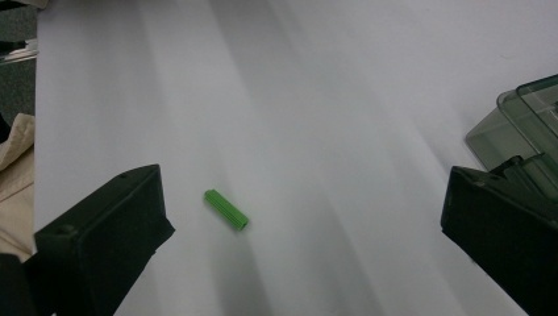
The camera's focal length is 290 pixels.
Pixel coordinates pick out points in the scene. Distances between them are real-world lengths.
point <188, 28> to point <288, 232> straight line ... 15cm
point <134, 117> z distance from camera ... 16cm
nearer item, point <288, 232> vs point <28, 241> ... point <288, 232>
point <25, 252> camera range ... 18cm
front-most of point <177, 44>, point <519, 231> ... point <519, 231>
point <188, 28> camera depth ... 20cm
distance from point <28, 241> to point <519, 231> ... 25cm
